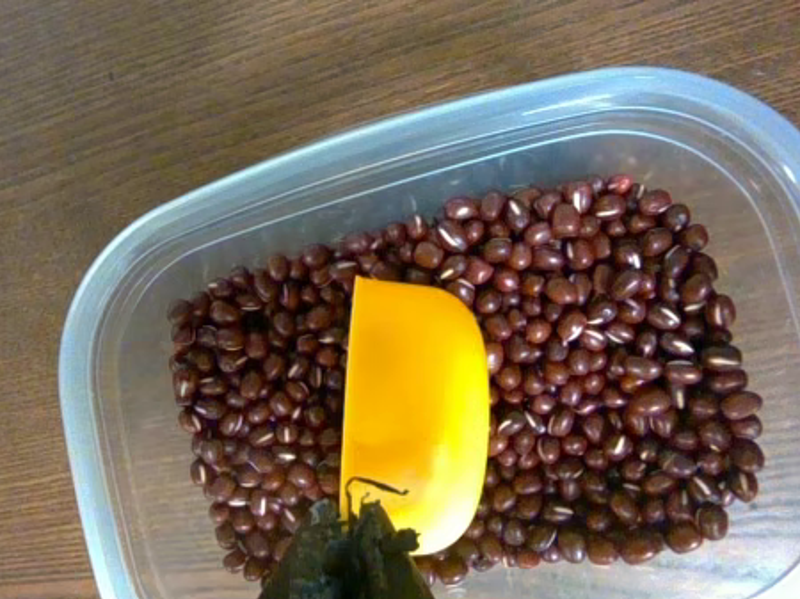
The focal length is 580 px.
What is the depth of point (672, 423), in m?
0.132
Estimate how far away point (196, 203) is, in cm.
12.4
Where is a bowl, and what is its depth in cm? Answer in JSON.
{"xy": [605, 139], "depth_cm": 11.8}
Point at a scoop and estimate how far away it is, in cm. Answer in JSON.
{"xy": [416, 393], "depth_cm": 12.4}
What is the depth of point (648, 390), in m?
0.134
